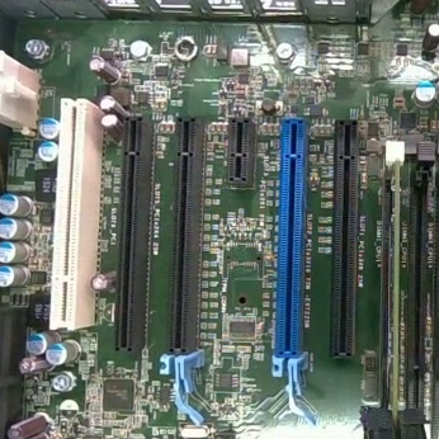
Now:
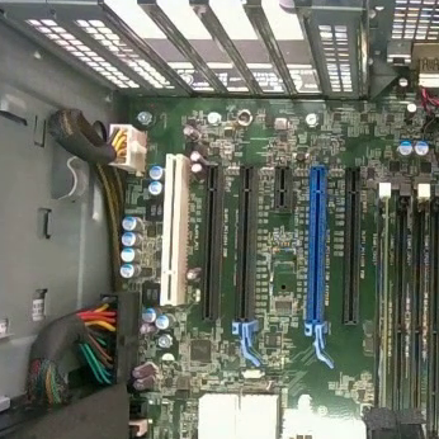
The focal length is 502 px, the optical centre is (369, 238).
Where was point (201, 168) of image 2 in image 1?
[116, 120]
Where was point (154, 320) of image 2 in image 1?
[44, 351]
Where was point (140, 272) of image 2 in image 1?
[27, 278]
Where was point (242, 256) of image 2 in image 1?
[179, 255]
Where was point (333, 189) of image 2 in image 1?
[316, 155]
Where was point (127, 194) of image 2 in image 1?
[10, 162]
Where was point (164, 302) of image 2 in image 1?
[56, 324]
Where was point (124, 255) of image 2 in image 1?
[0, 253]
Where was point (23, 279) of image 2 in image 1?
out of view
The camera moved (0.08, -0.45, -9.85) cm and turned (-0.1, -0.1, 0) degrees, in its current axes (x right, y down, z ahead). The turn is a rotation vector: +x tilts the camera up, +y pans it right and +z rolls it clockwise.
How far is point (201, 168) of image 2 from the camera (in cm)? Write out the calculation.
Match in image 1: (116, 120)
Lens distortion: small
Without the rotation = (116, 120) rotated by (0.1, 0.1, 0) degrees = (117, 119)
Shift in x = 117 − 201 = -84 px
Pixels from centre = 117 − 369 = -252 px
Depth = (focal length × move right − pixels from centre × move ahead) ÷ shift = (502 × 0.08 − (-252) × (-9.85)) ÷ (-84) = (40.16 − 2482.2) ÷ (-84) = -2442.04 ÷ (-84) = 29.1 cm
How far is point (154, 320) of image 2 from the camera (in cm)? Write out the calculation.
Match in image 1: (44, 351)
Lens distortion: small
Without the rotation = (44, 351) rotated by (0.1, 0.1, 0) degrees = (45, 350)
Shift in x = 45 − 154 = -109 px
Pixels from centre = 45 − 369 = -324 px
Depth = (focal length × move right − pixels from centre × move ahead) ÷ shift = (502 × 0.08 − (-324) × (-9.85)) ÷ (-109) = (40.16 − 3191.4) ÷ (-109) = -3151.24 ÷ (-109) = 28.9 cm
